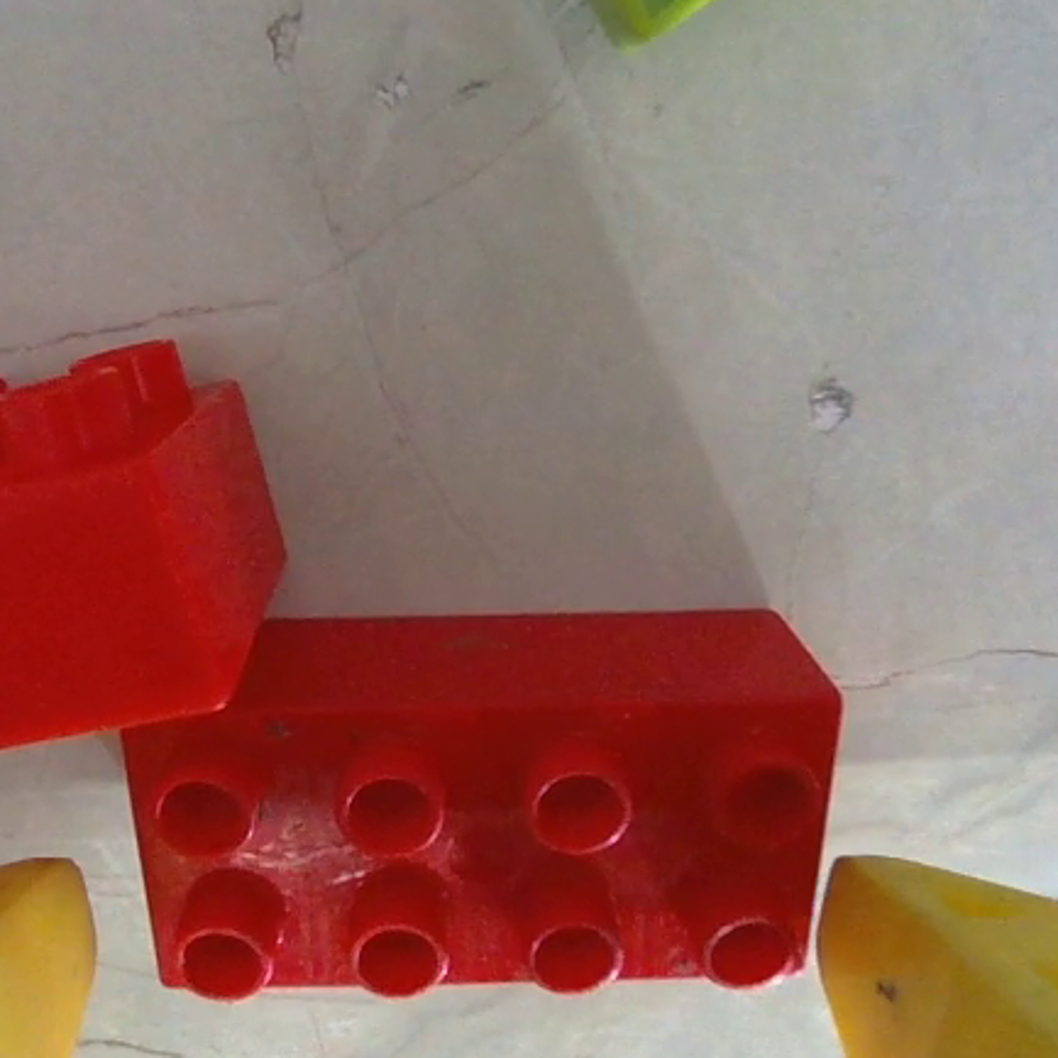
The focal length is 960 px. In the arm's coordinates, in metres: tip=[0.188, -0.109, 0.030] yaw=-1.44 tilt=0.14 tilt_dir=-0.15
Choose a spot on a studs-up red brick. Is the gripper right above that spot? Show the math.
Studs-up red brick: at (472, 802)
Going straight down, the gripper lands at: (453, 911)
Offset right in the image ≈ 0.002 m
Offset up in the image ≈ 0.014 m
Image right, in the arm's axes = (cos(yaw), sin(yaw)) = (cos(-1.44), sin(-1.44)) = (0.130, -0.991)
Image up, in the arm's axes = (-sin(yaw), cos(yaw)) = (0.991, 0.130)
Move = offset right × image right + offset up × image up = 0.002 × (0.130, -0.991) + 0.014 × (0.991, 0.130) = (0.014, 0.000) m
New position = tip + move = (0.188, -0.109) + (0.014, 0.000) = (0.202, -0.109) m
Distance to move = √(0.014² + 0.000²) = 0.014 m
Lined up (within 0.02 m)? 0.014 < 0.02, so yes
